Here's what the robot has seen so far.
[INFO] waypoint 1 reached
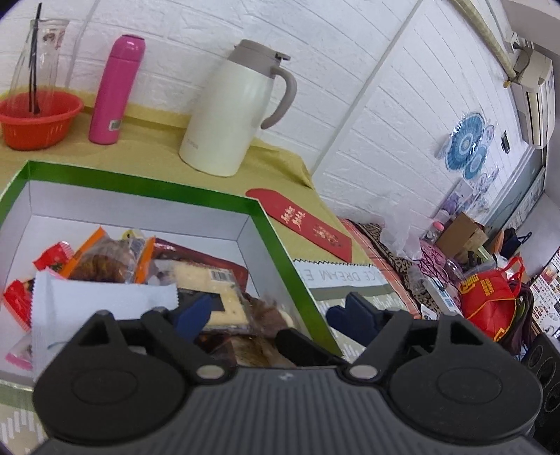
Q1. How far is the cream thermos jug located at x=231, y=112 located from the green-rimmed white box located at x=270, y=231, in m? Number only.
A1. 0.257

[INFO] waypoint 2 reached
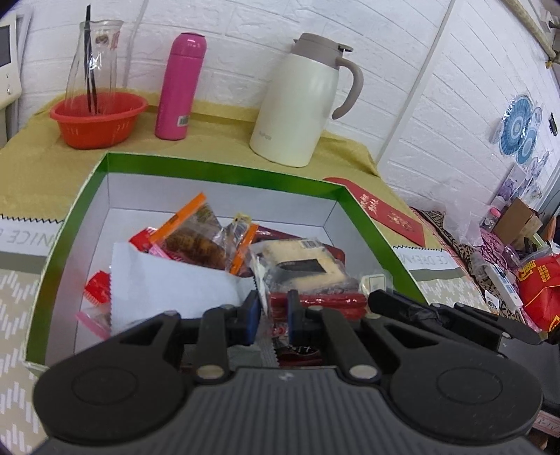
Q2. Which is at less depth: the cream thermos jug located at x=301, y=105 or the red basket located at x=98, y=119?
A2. red basket

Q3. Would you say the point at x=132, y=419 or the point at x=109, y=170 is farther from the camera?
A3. point at x=109, y=170

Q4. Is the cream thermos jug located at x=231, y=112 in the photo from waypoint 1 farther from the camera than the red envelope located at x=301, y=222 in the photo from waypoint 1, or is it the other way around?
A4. red envelope

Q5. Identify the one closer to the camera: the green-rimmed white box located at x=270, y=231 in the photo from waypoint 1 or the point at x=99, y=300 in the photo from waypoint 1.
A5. point at x=99, y=300 in the photo from waypoint 1

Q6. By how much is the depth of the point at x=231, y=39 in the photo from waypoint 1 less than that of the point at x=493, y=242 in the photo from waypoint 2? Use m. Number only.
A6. 0.579

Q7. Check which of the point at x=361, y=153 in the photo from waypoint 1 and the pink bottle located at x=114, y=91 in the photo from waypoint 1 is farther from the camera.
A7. point at x=361, y=153 in the photo from waypoint 1

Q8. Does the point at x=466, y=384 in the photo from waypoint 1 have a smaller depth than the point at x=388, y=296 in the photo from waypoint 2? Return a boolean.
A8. true

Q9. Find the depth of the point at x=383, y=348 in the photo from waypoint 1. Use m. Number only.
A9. 0.071

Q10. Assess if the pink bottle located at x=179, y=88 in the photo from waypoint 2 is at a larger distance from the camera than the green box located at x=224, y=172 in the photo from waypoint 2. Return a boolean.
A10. true

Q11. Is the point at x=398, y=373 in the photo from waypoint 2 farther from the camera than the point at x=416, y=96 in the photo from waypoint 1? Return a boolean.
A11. false

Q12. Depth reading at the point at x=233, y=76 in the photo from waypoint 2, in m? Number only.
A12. 0.458

